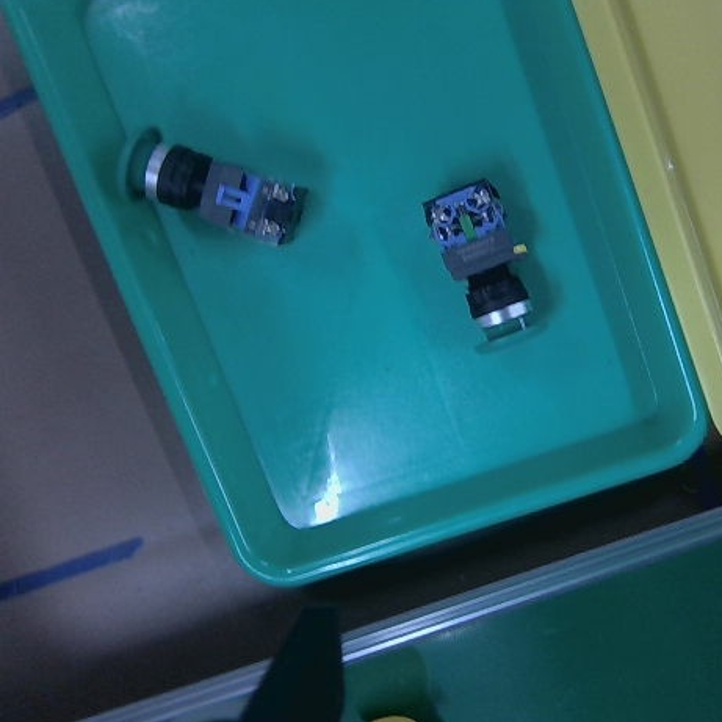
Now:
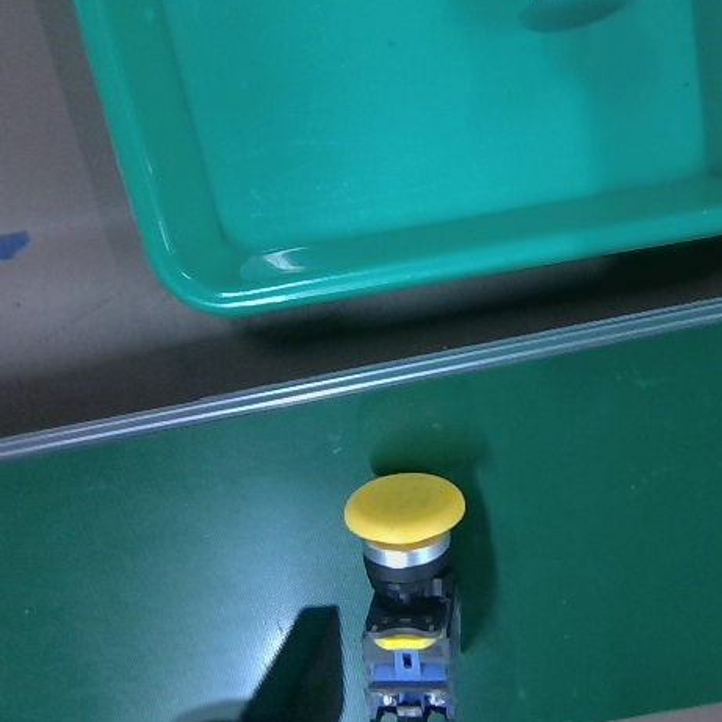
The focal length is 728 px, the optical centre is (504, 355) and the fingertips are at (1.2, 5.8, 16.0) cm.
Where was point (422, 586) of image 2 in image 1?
out of view
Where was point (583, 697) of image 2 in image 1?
out of view
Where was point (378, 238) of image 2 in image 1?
[398, 506]
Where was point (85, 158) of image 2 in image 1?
[178, 480]
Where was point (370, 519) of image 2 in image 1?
out of view
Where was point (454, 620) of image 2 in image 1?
out of view
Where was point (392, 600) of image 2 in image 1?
out of view
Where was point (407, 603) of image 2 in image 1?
out of view
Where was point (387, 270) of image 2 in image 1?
[407, 535]
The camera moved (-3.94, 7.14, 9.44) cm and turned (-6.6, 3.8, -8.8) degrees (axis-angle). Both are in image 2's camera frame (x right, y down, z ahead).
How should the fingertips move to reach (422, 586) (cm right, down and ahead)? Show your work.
In image 1: out of view, so can't triangulate
Estimated depth ≈ 23.7 cm
Right of the camera = (x − centre x) × depth ÷ focal length = (422 − 504) × 23.7 ÷ 728 = -2.7 cm
Down from the camera = (y − centre y) × depth ÷ focal length = (586 − 355) × 23.7 ÷ 728 = 7.5 cm
Offset = (right, down, depth) − fingertips = (-2.7, 7.5, 23.7) − (1.2, 5.8, 16.0) = (-3.9, 1.7, 7.7) cm
Would closing now pinch that exact spot? no
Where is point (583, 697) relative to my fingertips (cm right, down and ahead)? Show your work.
In image 1: out of view, so can't triangulate
Estimated depth ≈ 27.6 cm
Right of the camera = (x − centre x) × depth ÷ focal length = (583 − 504) × 27.6 ÷ 728 = 3.0 cm
Down from the camera = (y − centre y) × depth ÷ focal length = (697 − 355) × 27.6 ÷ 728 = 13.0 cm
Offset = (right, down, depth) − fingertips = (3.0, 13.0, 27.6) − (1.2, 5.8, 16.0) = (1.8, 7.2, 11.6) cm
Would closing now pinch that exact spot? no
